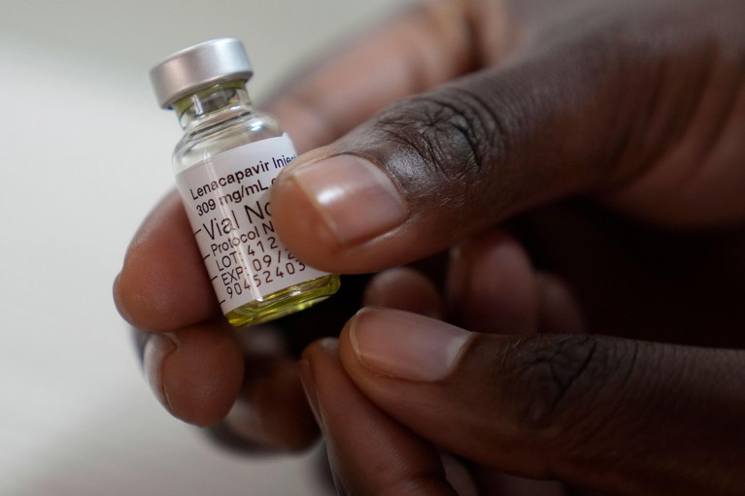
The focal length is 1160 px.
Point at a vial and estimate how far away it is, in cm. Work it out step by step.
Pixel: (233, 183)
Opposite edges: (194, 46), (274, 317)
Span in the image = √((274 - 194)² + (317 - 46)²) = 283 px
True span ≈ 3.6 cm
Depth = focal length · true span / span in the image = 1160 · 3.6 / 283 = 14.8 cm
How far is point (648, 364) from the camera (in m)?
0.14
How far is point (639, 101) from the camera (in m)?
0.17
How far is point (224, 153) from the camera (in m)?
0.14
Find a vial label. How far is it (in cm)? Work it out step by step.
Pixel: (242, 221)
Opposite edges: (230, 149), (252, 301)
Span in the image = √((252 - 230)² + (301 - 149)²) = 154 px
True span ≈ 1.9 cm
Depth = focal length · true span / span in the image = 1160 · 1.9 / 154 = 14.3 cm
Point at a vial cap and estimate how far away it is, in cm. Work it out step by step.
Pixel: (199, 69)
Opposite edges: (152, 86), (245, 52)
Span in the image = √((245 - 152)² + (86 - 52)²) = 99 px
True span ≈ 1.2 cm
Depth = focal length · true span / span in the image = 1160 · 1.2 / 99 = 14.1 cm
